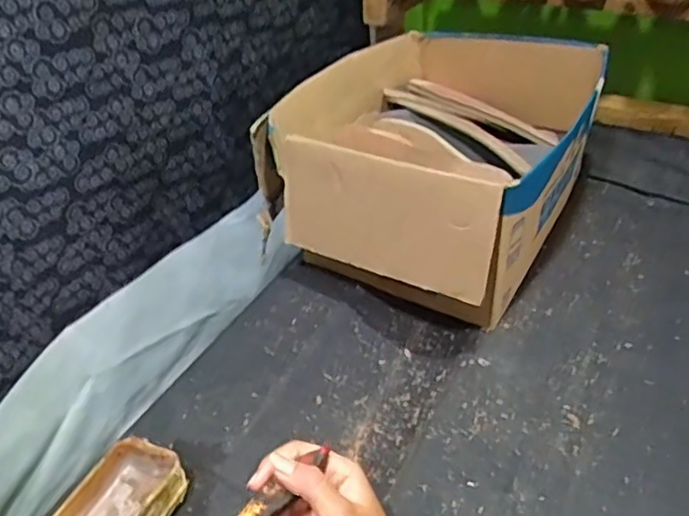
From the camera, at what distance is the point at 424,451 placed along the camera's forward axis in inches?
20.91

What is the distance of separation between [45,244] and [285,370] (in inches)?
11.98

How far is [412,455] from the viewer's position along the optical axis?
1.737 ft

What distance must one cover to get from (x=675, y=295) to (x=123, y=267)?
646 mm

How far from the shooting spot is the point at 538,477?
1.663 feet

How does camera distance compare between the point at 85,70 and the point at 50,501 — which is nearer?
the point at 85,70

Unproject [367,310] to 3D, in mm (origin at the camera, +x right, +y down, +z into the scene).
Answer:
(25, 59, 692)

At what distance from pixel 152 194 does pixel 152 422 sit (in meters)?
0.33

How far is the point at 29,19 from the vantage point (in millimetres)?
591

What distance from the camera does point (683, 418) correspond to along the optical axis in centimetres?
54.2

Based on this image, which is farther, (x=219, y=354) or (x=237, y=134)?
(x=237, y=134)

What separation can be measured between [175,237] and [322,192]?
29.9cm

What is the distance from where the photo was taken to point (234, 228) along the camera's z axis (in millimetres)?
929

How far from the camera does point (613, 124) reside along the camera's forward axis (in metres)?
0.98

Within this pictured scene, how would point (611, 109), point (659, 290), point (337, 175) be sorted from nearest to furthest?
1. point (337, 175)
2. point (659, 290)
3. point (611, 109)

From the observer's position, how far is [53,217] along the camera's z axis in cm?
67.6

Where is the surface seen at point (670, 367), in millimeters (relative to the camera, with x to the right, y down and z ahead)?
(310, 105, 589)

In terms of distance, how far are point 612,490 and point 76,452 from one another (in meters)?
0.63

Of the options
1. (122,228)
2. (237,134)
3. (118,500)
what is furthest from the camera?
(237,134)

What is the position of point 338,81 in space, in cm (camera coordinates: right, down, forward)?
(-0.8, -23.9, 83.6)

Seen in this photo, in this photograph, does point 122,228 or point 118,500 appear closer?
point 118,500

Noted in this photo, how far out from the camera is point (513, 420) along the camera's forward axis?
550mm

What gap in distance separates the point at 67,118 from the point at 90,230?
0.13m
